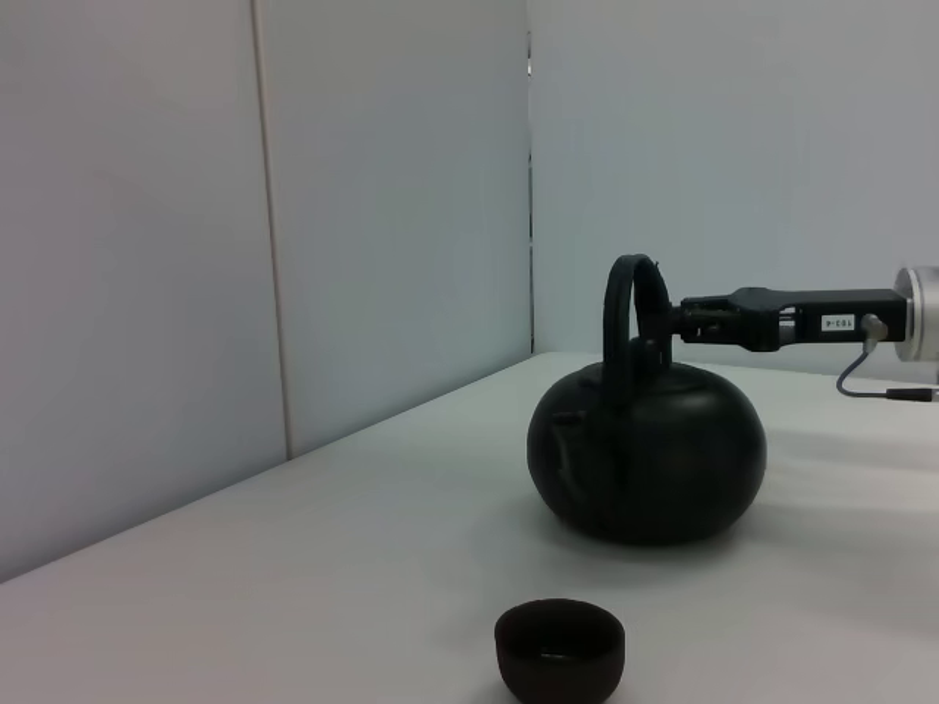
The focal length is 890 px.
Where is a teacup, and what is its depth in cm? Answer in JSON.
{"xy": [561, 644], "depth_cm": 37.6}
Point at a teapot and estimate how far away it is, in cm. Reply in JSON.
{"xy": [646, 456], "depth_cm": 45.7}
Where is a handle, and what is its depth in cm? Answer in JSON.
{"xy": [624, 292], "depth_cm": 47.9}
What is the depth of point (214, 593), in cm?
46.3
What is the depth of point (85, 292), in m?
0.51
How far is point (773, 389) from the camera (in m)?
0.81
